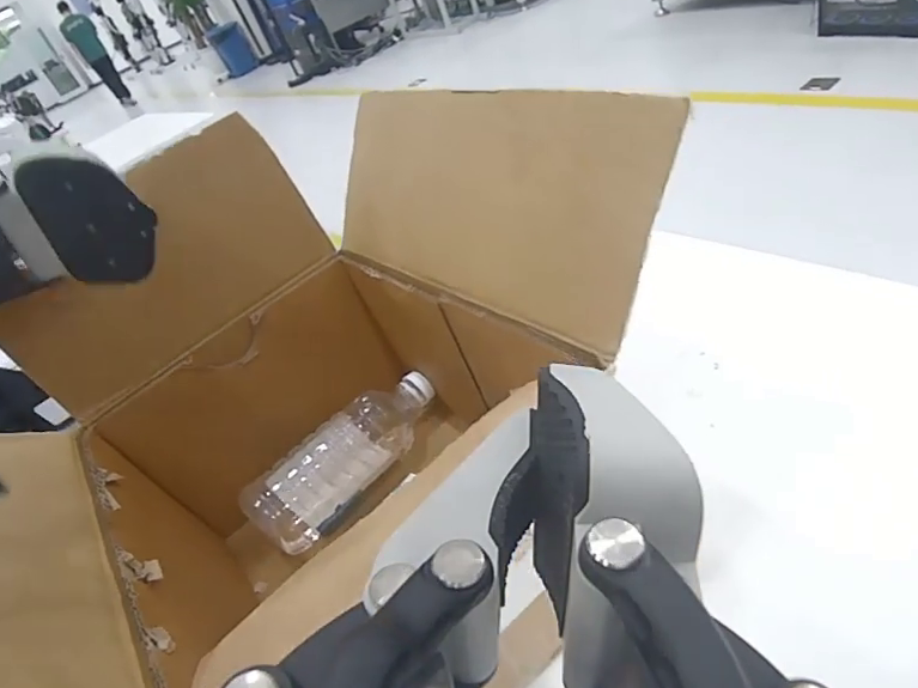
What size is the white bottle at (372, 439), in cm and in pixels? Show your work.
Physical span ≈ 17.4 cm
Edges: (264, 531), (432, 390)
Apparent span = sqrt((432 - 264)^2 + (531 - 390)^2) = 219 px
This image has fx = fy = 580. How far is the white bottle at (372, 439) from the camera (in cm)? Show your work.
Distance from the camera = focal length * physical span / apparent span = 580 * 17.4 / 219 = 46.1 cm
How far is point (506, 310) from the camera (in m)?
0.340
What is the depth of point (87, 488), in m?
0.326
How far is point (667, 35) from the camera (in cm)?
306.0
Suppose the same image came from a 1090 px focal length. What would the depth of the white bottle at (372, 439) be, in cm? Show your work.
Distance from the camera = focal length * physical span / apparent span = 1090 * 17.4 / 219 = 86.6 cm
